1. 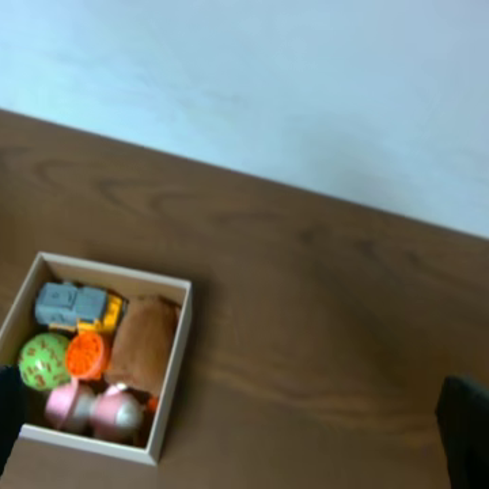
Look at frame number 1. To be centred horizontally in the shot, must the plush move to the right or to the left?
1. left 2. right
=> 2
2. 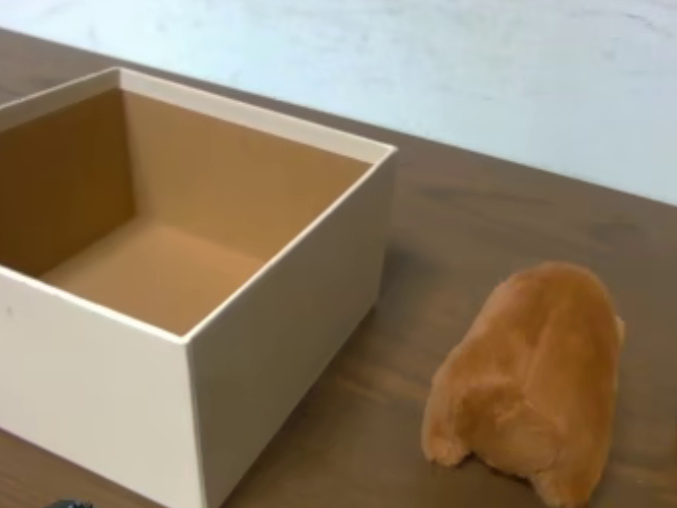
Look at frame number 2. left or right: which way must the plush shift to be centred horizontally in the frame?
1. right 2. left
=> 2
